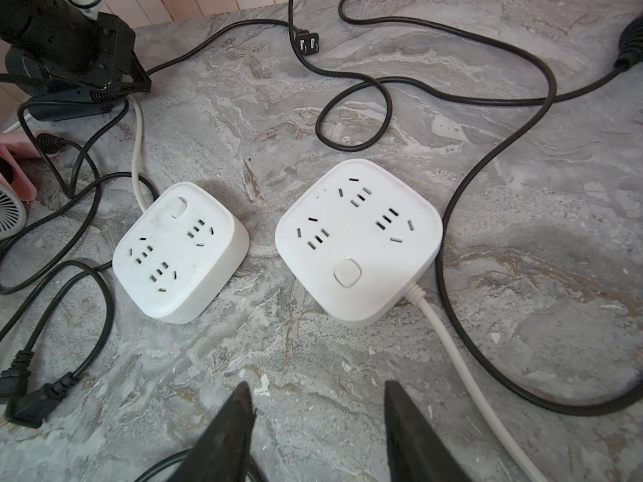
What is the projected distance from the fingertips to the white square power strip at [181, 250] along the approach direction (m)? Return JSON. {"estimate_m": 0.131}
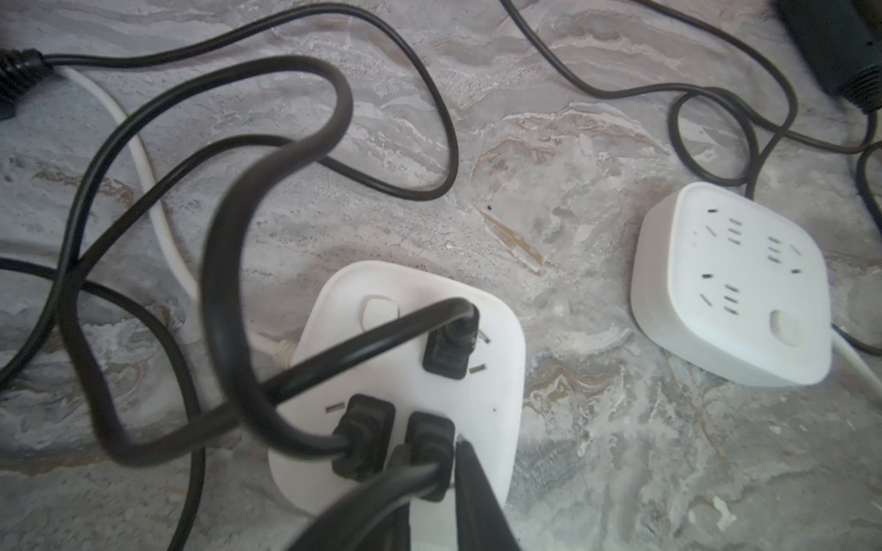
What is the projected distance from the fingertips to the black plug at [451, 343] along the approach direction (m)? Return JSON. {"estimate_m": 0.035}
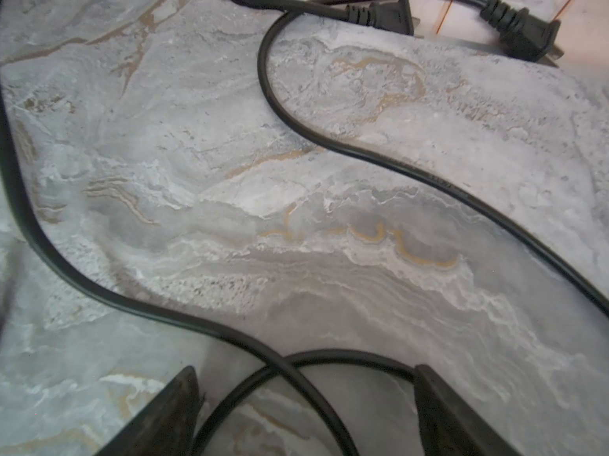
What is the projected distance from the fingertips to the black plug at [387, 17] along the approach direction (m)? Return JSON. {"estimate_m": 0.136}
